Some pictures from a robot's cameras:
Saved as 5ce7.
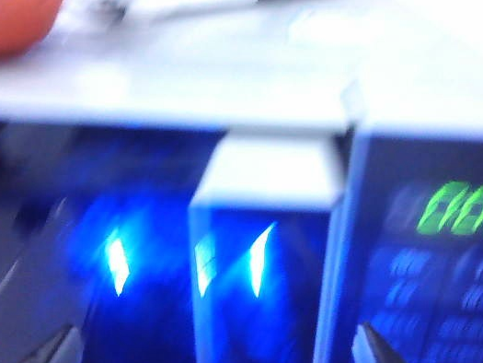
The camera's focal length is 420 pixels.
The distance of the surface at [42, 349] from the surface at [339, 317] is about 109 mm.
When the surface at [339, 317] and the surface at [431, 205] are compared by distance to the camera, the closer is the surface at [431, 205].
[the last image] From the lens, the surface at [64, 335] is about 93 mm away.
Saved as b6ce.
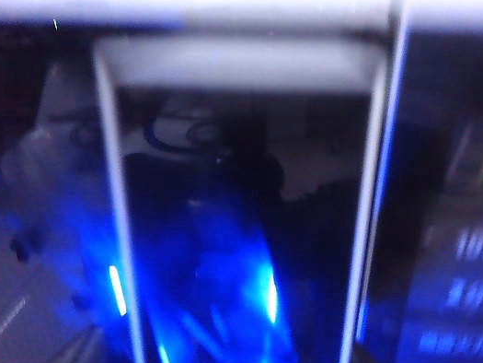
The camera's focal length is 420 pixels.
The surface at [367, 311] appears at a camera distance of 106 mm.
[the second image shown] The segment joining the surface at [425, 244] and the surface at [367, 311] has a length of 24 mm.
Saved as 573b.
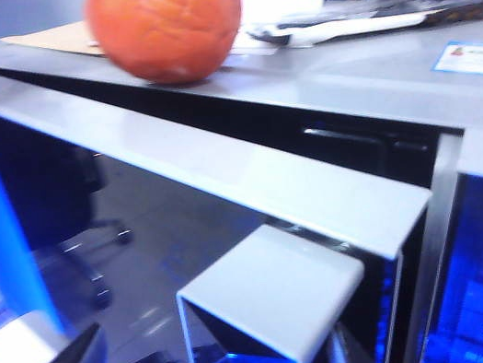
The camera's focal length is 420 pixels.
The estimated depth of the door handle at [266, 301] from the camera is 101 mm.
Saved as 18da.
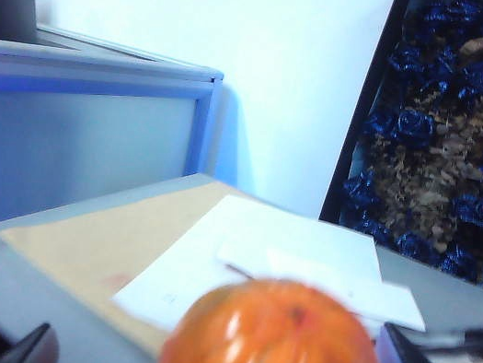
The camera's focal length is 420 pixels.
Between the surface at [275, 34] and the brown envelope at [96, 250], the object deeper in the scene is the surface at [275, 34].
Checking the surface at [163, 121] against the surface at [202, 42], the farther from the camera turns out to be the surface at [202, 42].
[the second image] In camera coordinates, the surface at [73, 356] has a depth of 89 mm.
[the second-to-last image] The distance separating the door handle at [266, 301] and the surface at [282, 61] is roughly 174 mm.
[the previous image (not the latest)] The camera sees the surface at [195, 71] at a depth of 198 mm.
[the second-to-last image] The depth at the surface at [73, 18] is 604 mm.
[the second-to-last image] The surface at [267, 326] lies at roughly 96 mm from the camera.
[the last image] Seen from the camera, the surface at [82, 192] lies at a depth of 569 mm.
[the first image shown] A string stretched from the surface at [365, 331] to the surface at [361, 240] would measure 48 mm.
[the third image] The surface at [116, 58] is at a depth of 195 mm.
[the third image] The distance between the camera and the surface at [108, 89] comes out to 227 mm.
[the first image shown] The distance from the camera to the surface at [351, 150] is 129 mm.
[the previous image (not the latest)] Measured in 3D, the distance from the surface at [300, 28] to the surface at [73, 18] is 458 mm.
